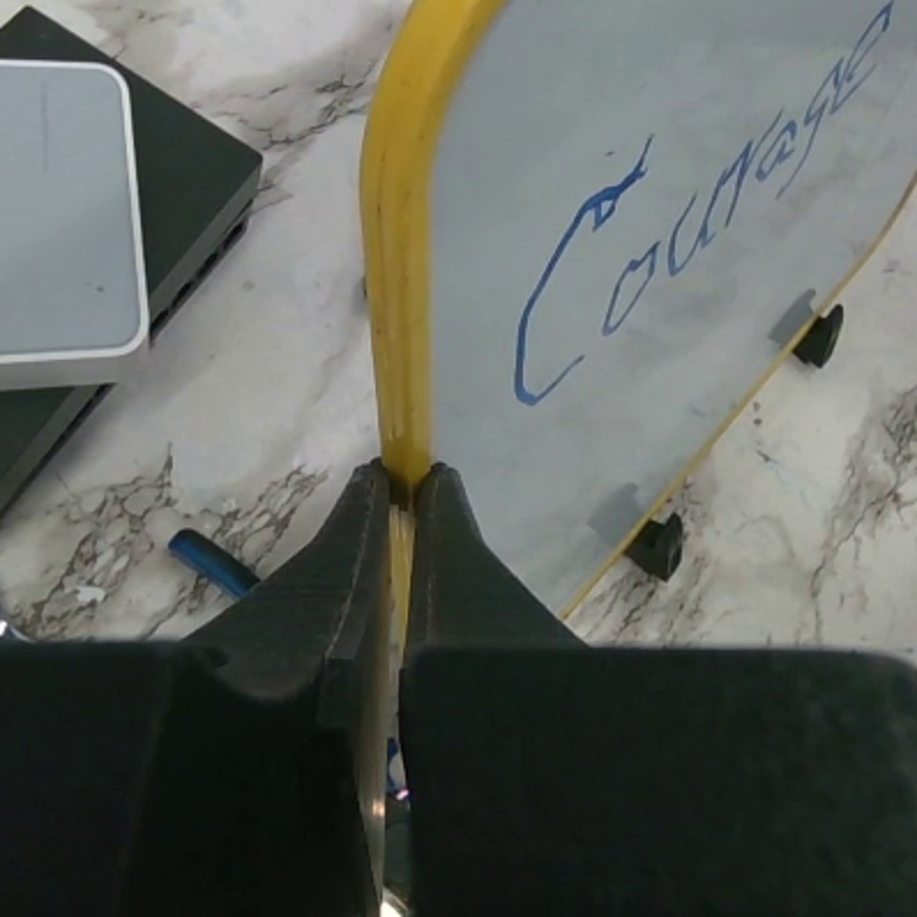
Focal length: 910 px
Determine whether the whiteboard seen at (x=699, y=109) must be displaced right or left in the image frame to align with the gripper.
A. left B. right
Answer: A.
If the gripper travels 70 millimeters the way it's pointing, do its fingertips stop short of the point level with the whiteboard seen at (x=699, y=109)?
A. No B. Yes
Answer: A.
